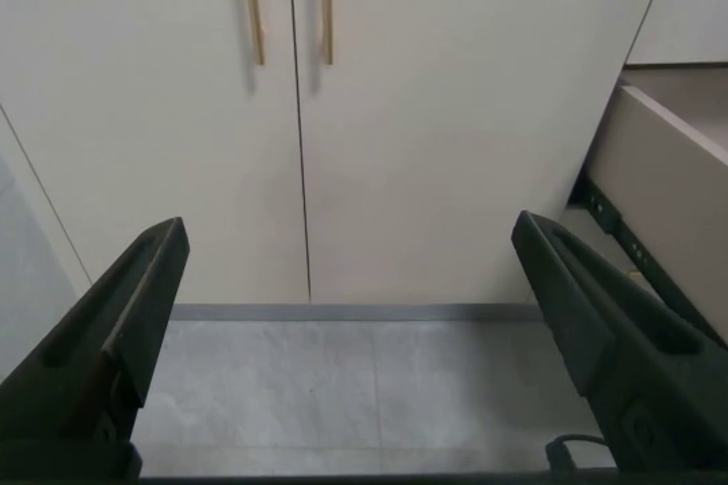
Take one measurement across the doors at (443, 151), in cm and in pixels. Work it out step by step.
True span ≈ 39.0 cm
Edge pixels: (304, 151), (586, 151)
Span in pixels = 586 − 304 = 282 px
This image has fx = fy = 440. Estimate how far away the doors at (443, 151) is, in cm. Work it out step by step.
Distance from the camera = focal length × true span / span in pixels = 440 × 39.0 / 282 = 60.9 cm
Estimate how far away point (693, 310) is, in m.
0.451
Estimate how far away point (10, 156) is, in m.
0.622
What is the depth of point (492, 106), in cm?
56.4
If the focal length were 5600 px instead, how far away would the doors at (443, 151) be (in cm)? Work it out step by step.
Distance from the camera = focal length × true span / span in pixels = 5600 × 39.0 / 282 = 774.5 cm
